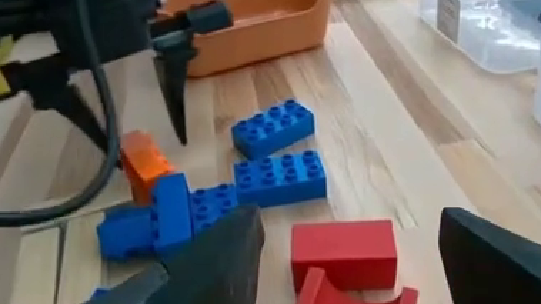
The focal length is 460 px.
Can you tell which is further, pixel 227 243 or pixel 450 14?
pixel 450 14

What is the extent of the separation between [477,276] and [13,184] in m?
0.396

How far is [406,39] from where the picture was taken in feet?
1.753

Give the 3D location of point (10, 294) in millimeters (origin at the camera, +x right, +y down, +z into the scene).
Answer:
(-161, 89, 308)

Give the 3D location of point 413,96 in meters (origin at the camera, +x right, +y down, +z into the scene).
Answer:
(0.137, -0.053, 0.435)

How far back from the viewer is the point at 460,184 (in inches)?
13.18

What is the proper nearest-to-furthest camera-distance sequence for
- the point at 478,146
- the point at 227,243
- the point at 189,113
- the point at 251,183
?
the point at 227,243, the point at 251,183, the point at 478,146, the point at 189,113

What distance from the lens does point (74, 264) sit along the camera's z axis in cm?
32.1

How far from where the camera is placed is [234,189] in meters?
0.333

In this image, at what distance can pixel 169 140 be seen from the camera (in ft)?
1.387

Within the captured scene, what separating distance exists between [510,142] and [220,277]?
14.06 inches

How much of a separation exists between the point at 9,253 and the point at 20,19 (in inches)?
16.62

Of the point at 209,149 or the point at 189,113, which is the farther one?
the point at 189,113

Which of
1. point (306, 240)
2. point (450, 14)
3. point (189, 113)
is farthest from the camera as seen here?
point (450, 14)

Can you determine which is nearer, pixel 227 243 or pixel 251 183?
pixel 227 243

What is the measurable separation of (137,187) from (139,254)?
0.186 feet

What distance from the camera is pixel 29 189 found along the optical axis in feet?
1.282

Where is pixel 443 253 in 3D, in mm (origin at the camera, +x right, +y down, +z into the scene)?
(40, 23, 104)

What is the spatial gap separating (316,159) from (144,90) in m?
0.234

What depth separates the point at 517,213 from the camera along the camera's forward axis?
30.6cm

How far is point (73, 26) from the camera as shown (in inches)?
12.04

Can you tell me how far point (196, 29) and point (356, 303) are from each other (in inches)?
8.70

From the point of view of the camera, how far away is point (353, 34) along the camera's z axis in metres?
0.555
